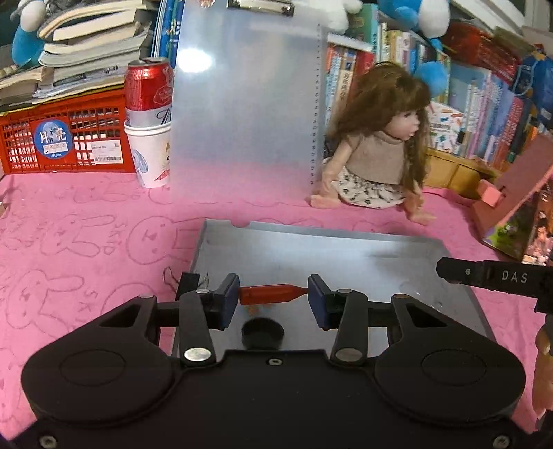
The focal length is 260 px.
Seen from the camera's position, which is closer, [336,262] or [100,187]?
[336,262]

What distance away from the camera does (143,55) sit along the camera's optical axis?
287 mm

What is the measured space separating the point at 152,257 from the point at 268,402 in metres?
0.249

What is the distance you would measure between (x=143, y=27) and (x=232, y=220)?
1.052ft

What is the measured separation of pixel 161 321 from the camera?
8.5 centimetres

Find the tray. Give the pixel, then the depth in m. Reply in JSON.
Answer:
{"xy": [346, 249], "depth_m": 0.290}

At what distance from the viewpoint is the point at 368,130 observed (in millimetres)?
354

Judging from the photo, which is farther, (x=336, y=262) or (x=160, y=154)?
(x=160, y=154)

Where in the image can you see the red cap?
(271,294)

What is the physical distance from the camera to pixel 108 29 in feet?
0.782

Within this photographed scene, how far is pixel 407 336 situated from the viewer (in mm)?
62

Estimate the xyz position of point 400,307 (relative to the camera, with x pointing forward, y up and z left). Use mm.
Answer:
(81, -33, -45)

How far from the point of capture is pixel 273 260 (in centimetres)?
27.2

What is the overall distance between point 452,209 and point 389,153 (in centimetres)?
23.6

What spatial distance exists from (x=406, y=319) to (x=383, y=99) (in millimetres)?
318

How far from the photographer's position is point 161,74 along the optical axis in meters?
0.262

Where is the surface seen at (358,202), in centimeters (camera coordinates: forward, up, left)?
(38.9, 2.3, -13.0)

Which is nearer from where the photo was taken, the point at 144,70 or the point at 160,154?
the point at 144,70

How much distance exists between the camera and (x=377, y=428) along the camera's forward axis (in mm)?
35
